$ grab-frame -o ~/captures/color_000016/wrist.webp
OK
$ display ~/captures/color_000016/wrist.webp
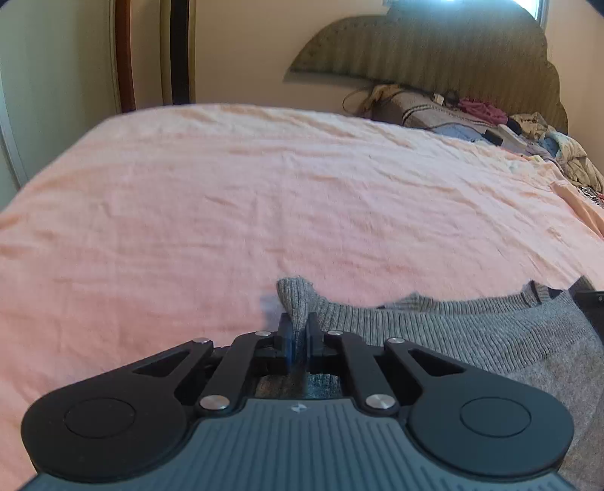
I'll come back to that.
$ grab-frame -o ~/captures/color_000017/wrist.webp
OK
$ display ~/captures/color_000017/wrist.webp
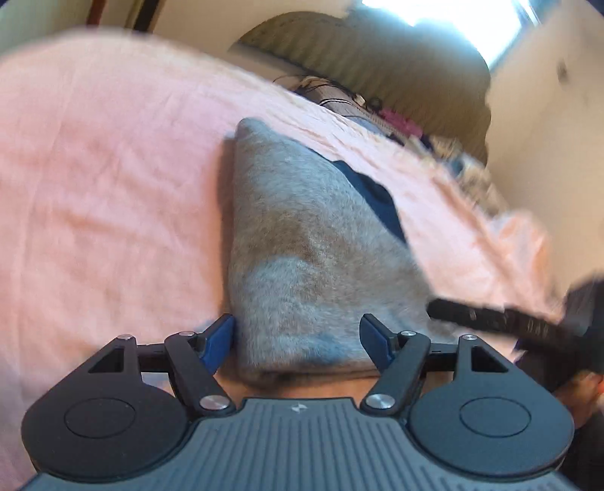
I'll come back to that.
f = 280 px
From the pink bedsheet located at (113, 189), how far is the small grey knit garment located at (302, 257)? 142 millimeters
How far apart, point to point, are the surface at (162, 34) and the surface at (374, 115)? They're about 1074 millimeters apart.
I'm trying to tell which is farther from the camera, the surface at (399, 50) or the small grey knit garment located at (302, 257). It would be the surface at (399, 50).
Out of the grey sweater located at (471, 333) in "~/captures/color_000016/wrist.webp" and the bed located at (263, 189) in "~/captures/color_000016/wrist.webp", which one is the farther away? My answer is the bed.
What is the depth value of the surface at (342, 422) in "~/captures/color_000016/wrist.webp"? The surface at (342, 422) in "~/captures/color_000016/wrist.webp" sits about 53 millimeters away.
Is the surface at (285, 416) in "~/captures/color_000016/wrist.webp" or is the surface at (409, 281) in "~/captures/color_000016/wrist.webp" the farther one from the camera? The surface at (409, 281) in "~/captures/color_000016/wrist.webp" is further away.
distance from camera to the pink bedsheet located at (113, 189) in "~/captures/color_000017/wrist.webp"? I'd say 166 millimeters.
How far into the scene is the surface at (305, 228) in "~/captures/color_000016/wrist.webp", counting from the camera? Maybe 234 millimeters.
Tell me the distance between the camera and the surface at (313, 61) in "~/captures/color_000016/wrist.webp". That's 965 millimeters.
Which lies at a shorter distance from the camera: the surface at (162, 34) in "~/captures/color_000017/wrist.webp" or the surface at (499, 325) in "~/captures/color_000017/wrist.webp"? the surface at (499, 325) in "~/captures/color_000017/wrist.webp"
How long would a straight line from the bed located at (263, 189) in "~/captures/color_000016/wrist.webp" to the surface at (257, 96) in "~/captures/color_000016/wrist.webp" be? 987 millimeters
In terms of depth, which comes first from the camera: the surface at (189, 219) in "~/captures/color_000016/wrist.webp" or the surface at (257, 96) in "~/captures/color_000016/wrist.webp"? Going with the surface at (189, 219) in "~/captures/color_000016/wrist.webp".
